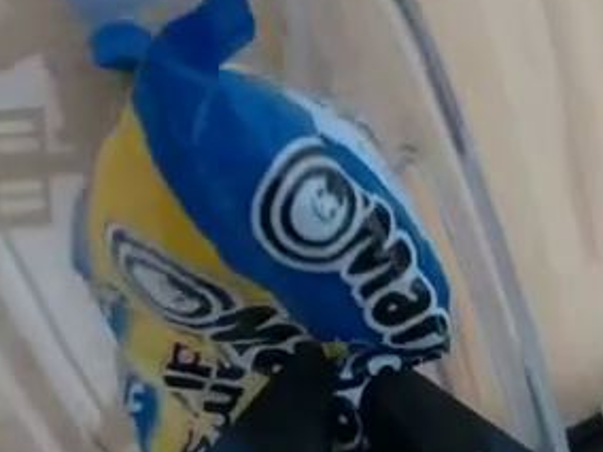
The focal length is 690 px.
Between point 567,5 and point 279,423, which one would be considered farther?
point 567,5

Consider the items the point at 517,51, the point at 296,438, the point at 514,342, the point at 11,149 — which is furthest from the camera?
the point at 514,342

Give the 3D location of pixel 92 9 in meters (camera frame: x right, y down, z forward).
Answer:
(-0.055, -0.057, 0.180)

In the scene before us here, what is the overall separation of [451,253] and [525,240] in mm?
27

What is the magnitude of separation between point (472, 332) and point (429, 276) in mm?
145

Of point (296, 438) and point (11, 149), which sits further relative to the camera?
point (11, 149)

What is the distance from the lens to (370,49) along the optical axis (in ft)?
0.661

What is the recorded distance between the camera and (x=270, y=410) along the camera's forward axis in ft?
0.261

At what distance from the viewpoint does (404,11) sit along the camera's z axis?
20.1 centimetres

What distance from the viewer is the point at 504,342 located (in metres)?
0.238

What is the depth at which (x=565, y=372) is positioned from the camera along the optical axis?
0.816 feet

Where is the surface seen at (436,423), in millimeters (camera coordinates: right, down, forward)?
(15, 22, 77)

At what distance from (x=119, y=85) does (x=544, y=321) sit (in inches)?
6.35

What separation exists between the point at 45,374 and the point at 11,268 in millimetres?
34

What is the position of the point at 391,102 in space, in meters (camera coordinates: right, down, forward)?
(0.027, -0.036, 0.207)

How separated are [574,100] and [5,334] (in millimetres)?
188

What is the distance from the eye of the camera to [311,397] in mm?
84

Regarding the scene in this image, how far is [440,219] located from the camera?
22.1 cm

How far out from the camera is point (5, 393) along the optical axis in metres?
0.198

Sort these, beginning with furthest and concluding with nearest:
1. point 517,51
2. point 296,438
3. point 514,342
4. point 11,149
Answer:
point 514,342
point 517,51
point 11,149
point 296,438

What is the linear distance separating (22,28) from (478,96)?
0.433ft

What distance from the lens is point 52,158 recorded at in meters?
0.186
